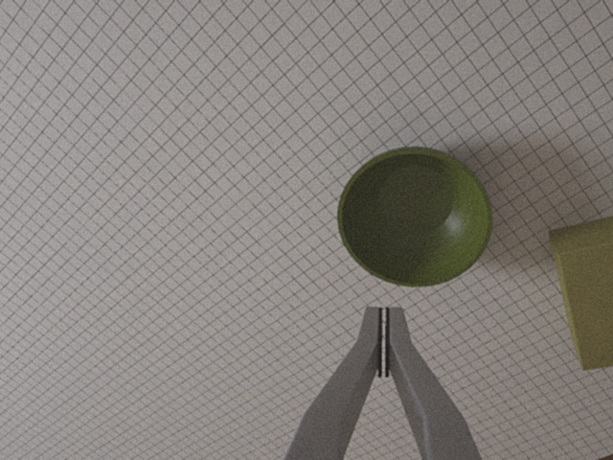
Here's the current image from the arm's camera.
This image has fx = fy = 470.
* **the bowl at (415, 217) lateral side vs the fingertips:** right
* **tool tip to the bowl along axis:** 16.3 cm
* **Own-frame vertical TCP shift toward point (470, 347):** down
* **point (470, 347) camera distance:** 37.7 cm
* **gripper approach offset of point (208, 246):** 18.8 cm
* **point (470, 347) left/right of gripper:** right
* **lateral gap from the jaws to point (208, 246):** left: 13.4 cm
